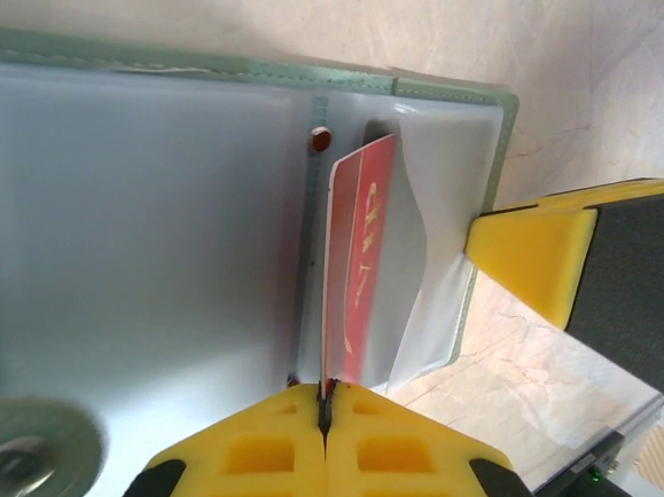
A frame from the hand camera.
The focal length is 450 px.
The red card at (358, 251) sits 11 cm from the camera.
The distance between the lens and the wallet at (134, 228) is 9 cm.
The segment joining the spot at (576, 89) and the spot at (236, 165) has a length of 15 cm.
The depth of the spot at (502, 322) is 22 cm.
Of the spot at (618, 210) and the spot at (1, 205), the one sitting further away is the spot at (618, 210).
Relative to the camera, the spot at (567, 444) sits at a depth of 39 cm.
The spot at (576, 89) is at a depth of 18 cm.
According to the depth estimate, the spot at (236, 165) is 10 cm from the camera.
